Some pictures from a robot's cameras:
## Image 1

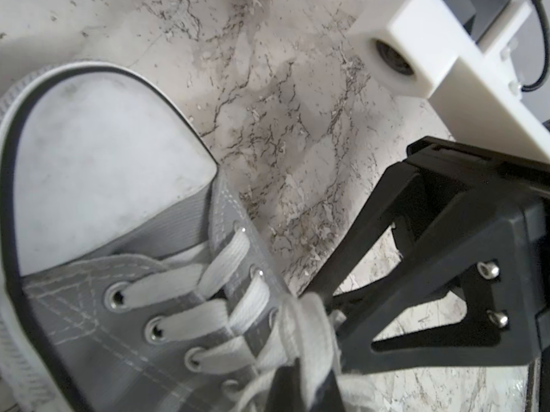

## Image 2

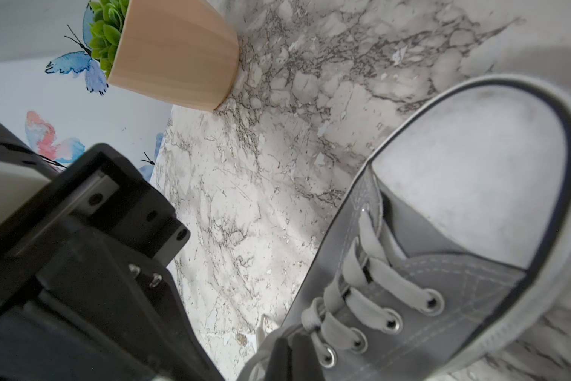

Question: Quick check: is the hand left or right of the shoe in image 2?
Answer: Left

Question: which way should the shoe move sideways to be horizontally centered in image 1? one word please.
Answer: Right

